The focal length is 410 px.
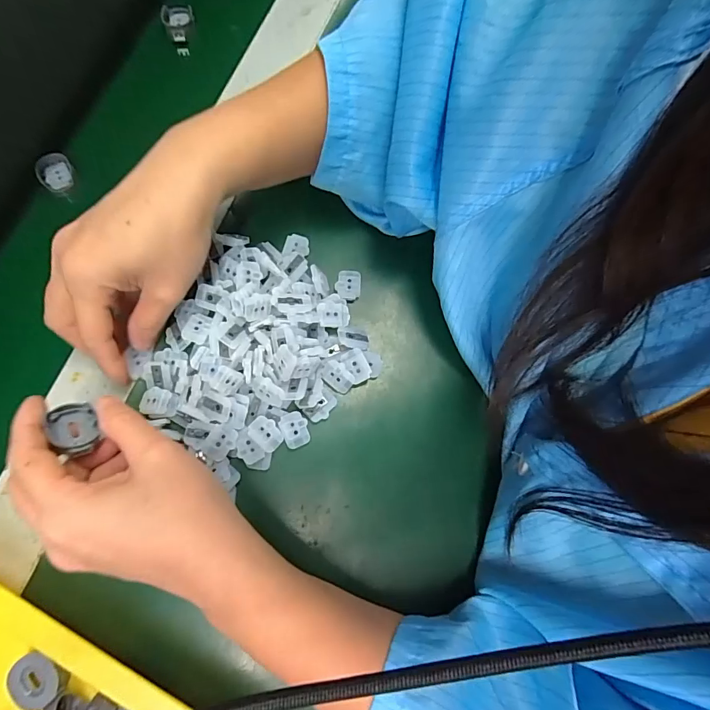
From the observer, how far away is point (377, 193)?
0.283m

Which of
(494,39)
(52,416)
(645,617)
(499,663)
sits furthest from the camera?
(494,39)

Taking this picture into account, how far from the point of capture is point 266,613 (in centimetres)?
16.7

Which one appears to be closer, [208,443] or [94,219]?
[94,219]

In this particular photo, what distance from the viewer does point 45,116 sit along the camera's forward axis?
75.5 cm

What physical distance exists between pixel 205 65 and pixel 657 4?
337 mm

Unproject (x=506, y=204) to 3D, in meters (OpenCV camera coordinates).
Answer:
(0.078, -0.078, 0.239)

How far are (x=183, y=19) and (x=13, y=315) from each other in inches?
11.25

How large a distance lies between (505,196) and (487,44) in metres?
0.071

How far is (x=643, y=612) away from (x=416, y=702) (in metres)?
0.096

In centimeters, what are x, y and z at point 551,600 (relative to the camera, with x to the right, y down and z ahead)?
(8.7, 11.3, 18.8)

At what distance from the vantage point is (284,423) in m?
0.252

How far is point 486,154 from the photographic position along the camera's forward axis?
0.228 meters

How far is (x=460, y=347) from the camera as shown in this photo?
0.270m

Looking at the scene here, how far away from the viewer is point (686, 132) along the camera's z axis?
6.42 inches

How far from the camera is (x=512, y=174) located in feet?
0.759

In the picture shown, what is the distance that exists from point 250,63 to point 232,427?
0.289 meters

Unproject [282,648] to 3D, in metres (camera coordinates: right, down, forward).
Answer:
(-0.033, 0.129, 0.166)

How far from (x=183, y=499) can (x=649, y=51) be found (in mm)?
242

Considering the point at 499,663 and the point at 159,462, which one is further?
the point at 159,462

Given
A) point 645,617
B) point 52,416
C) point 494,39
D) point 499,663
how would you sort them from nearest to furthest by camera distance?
1. point 499,663
2. point 645,617
3. point 52,416
4. point 494,39

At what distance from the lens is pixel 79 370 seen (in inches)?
10.11

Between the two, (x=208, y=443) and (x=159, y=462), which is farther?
(x=208, y=443)
